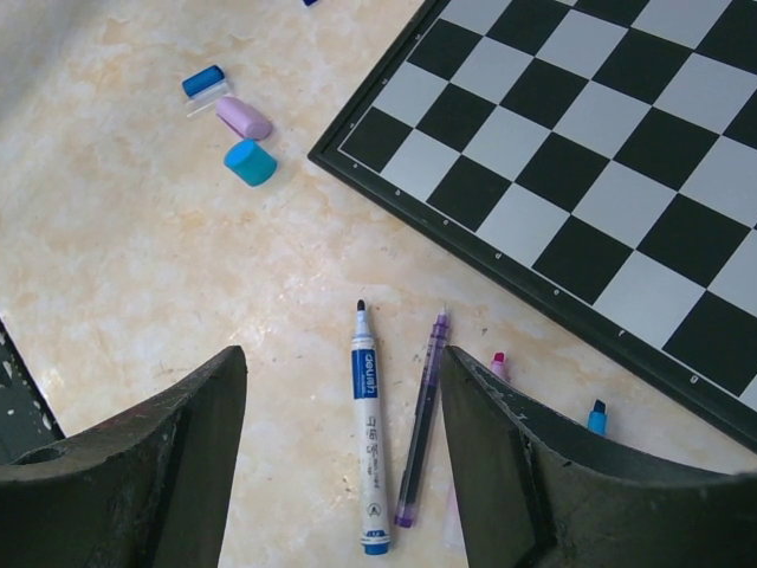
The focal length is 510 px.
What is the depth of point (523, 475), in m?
0.080
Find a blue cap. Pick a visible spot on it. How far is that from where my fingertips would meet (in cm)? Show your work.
Where the fingertips would meet: at (343, 358), depth ≈ 14.9 cm
Blue cap: at (251, 162), depth ≈ 34.6 cm
Forward = object depth - fingertip depth = 34.6 - 14.9 = 19.7 cm
Right of the fingertips ≈ -6.8 cm
Down from the fingertips ≈ -10.5 cm
Distance = sqrt(forward^2 + right^2 + down^2) = sqrt(19.7^2 + (-6.8)^2 + (-10.5)^2) = 23.3 cm
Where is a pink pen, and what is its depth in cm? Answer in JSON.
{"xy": [498, 357], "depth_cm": 27.4}
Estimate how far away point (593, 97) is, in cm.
27.8
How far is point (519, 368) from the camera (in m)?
0.276
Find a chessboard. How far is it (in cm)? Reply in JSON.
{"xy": [609, 141], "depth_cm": 26.9}
